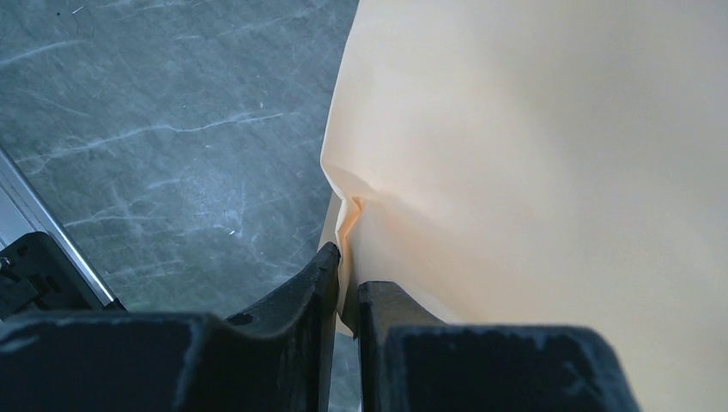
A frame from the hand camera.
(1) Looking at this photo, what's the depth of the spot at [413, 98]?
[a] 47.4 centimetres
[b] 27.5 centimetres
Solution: b
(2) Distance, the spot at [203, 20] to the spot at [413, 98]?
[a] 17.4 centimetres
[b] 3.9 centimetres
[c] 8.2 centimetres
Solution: a
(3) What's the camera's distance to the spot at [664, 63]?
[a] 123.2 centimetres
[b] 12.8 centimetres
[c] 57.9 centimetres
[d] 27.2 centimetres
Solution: d
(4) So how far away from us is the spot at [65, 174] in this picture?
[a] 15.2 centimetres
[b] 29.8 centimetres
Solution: b
